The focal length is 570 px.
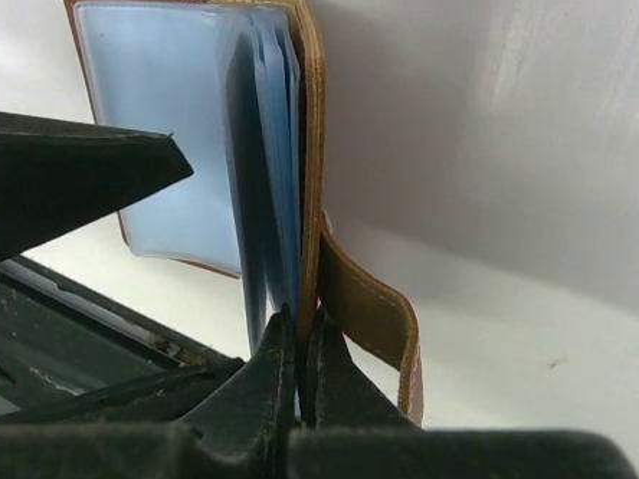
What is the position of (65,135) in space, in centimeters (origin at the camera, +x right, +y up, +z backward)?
(-5.5, 2.2, -12.3)

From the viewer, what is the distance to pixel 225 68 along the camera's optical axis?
0.16m

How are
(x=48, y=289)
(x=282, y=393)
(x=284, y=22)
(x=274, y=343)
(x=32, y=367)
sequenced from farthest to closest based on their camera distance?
(x=32, y=367) > (x=48, y=289) > (x=284, y=22) > (x=274, y=343) > (x=282, y=393)

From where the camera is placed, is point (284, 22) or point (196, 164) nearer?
point (284, 22)

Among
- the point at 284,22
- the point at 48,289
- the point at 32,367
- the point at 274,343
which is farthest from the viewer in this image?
the point at 32,367

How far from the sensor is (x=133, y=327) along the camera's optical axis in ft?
0.95

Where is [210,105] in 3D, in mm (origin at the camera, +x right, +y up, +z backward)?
(-34, 41, -177)

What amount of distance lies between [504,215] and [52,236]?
0.12 metres

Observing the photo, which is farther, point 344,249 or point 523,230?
point 344,249

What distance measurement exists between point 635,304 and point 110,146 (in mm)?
139

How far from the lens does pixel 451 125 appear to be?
0.15m

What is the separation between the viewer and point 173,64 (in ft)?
0.58

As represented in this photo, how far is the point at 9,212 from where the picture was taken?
129mm

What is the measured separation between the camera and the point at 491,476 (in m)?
0.03

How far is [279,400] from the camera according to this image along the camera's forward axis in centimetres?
8.9

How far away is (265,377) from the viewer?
99mm

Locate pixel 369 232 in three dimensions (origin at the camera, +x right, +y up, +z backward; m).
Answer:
(0.016, 0.002, -0.181)

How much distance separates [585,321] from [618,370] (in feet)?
0.06

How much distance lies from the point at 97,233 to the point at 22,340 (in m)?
0.15

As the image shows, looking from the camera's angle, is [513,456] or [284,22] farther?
[284,22]

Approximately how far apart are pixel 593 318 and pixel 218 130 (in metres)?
0.12

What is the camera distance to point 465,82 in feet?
0.47
